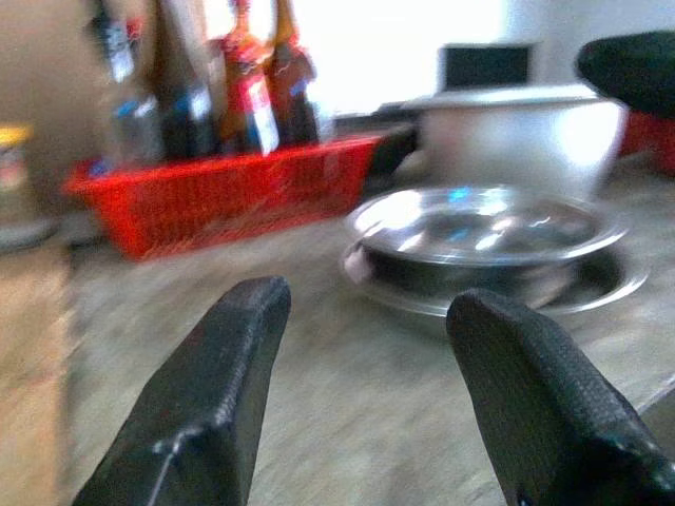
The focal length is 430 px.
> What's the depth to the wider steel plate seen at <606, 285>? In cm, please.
~23.7 cm
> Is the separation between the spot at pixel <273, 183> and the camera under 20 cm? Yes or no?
no
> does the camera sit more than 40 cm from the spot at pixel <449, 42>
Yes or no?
yes
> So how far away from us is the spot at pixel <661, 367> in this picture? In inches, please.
~8.1 in
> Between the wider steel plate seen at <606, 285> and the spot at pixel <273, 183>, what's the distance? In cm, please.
~31.4 cm
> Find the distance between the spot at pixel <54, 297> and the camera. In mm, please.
~322 mm
